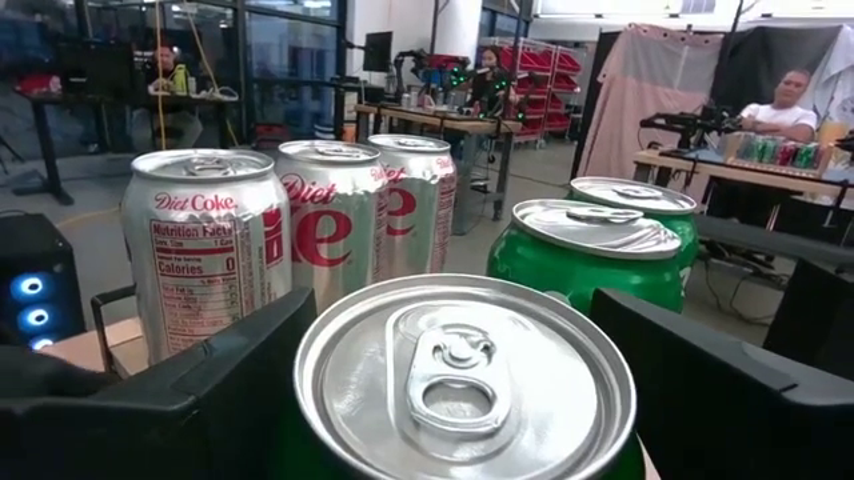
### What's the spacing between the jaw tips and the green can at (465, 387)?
That's about 3.3 centimetres.

